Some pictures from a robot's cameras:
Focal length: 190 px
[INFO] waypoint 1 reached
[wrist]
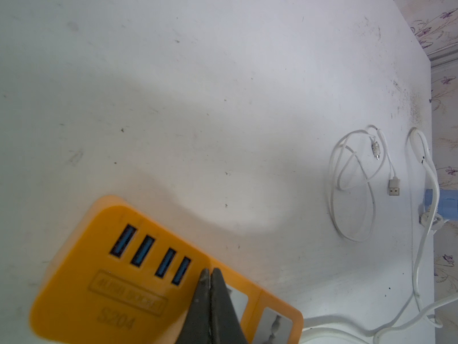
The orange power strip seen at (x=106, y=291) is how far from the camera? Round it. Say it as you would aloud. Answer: six centimetres
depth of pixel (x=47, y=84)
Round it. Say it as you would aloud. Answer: eight centimetres
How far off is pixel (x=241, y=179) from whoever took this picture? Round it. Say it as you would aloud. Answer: fourteen centimetres
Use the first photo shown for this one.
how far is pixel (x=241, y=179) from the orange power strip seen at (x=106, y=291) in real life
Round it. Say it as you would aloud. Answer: ten centimetres
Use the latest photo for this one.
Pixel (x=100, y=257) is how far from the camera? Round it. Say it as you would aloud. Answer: six centimetres
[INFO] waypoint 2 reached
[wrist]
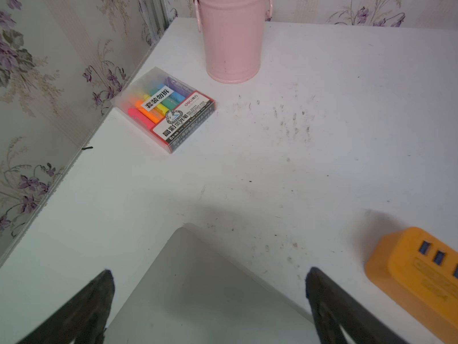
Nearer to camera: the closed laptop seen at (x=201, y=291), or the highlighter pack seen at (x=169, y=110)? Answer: the closed laptop
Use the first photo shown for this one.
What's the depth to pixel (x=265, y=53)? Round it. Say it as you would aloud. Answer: seventeen centimetres
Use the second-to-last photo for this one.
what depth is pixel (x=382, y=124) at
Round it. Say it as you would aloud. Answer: thirty-one centimetres
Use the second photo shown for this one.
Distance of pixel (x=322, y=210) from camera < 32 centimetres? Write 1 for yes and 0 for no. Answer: 1
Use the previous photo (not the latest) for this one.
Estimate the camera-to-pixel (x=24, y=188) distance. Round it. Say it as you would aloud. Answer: eight centimetres
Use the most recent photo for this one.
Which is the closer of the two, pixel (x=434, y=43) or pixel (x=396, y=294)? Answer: pixel (x=396, y=294)
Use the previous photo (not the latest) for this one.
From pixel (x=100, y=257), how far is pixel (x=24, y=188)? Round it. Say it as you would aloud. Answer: five centimetres
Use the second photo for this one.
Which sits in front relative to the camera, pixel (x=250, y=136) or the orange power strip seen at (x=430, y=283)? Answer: the orange power strip seen at (x=430, y=283)
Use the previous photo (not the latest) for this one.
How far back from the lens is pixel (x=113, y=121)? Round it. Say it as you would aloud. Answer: ten centimetres
